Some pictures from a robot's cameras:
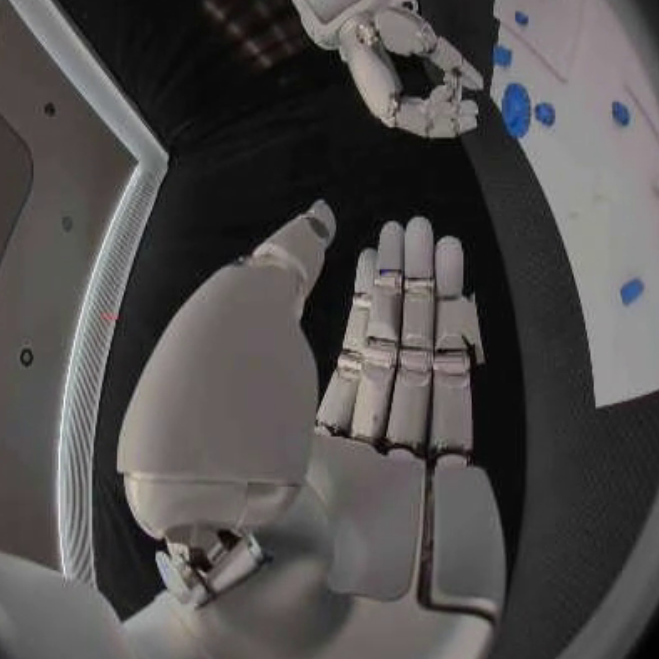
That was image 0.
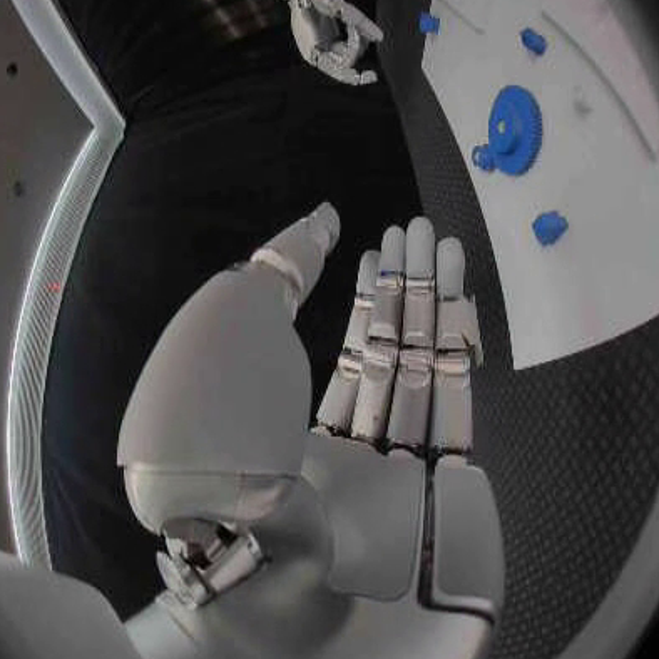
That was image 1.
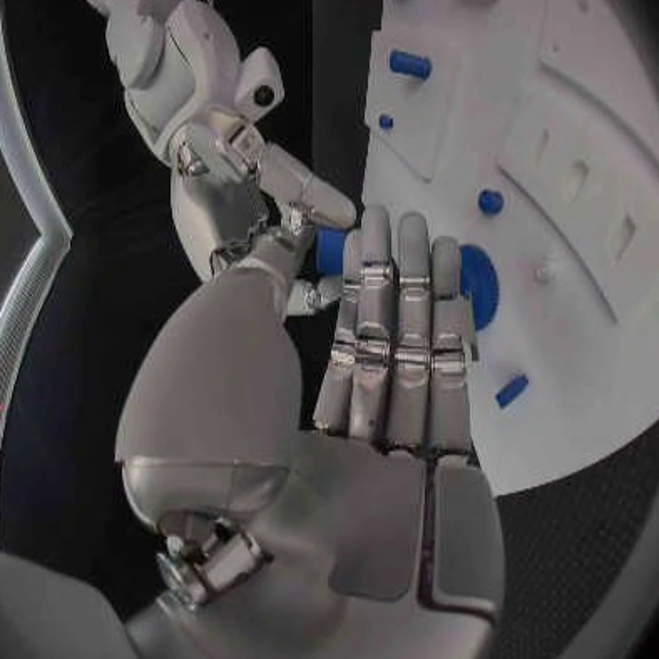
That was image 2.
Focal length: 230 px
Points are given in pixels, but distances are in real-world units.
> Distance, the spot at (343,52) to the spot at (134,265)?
About 121.7 cm apart.
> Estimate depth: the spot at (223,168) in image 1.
Around 83.4 cm.
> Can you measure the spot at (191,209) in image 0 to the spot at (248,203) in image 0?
They're about 42.1 cm apart.
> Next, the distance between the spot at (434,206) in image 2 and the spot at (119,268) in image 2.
Estimated: 139.4 cm.
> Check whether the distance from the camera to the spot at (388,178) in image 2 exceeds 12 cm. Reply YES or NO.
YES.
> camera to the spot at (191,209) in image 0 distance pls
The depth is 106.3 cm.
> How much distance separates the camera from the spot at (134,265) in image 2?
89.1 cm, roughly.
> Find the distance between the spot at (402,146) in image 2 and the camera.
Somewhere near 19.9 cm.
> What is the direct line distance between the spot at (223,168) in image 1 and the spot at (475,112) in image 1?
My estimate is 99.2 cm.
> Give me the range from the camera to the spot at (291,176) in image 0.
Roughly 90.9 cm.
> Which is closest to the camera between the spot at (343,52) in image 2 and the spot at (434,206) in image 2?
The nearer one is the spot at (434,206) in image 2.
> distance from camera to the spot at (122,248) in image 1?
Around 77.1 cm.
